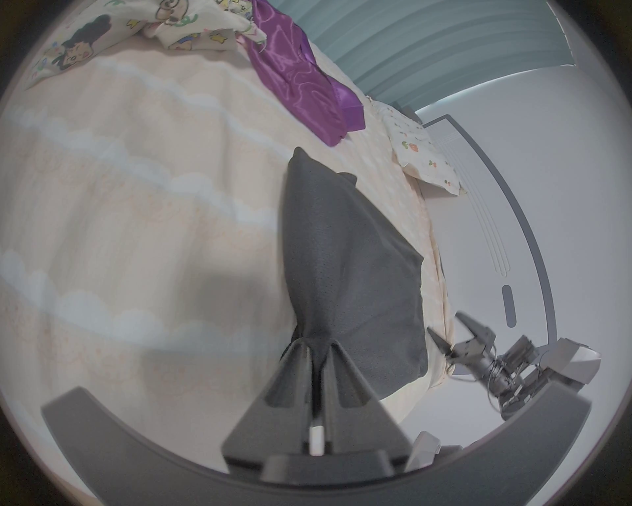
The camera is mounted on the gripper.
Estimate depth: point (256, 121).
About 12.6 centimeters from the camera.
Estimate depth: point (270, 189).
About 12.1 centimeters from the camera.
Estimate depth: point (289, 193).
About 12.7 centimeters from the camera.
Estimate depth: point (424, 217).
About 70.9 centimeters from the camera.
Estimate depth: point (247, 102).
About 12.3 centimeters from the camera.
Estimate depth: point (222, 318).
About 7.7 centimeters from the camera.
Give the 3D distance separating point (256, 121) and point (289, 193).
Looks like 8.0 centimeters.
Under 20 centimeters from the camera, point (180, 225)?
yes
